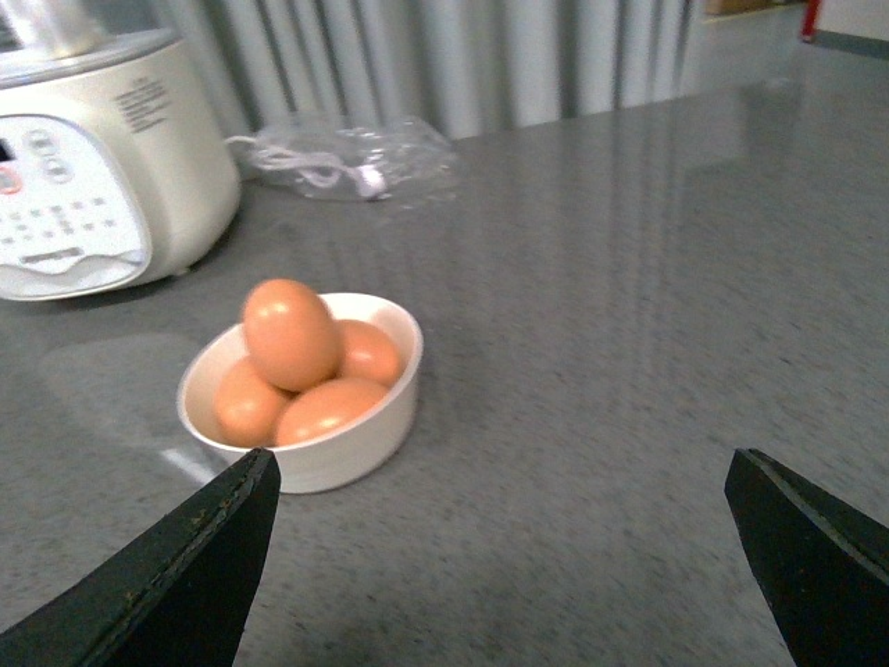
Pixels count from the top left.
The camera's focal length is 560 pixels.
A card covers exactly one half of the image, right or left. Which half must it be if the egg seen at (x=292, y=334) is hidden? Answer in JSON.
Answer: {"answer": "left"}
If only the gripper can be moved, which way, left or right, should it go in the camera image to line up with the egg seen at (x=292, y=334)? Answer in JSON.
Answer: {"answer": "left"}
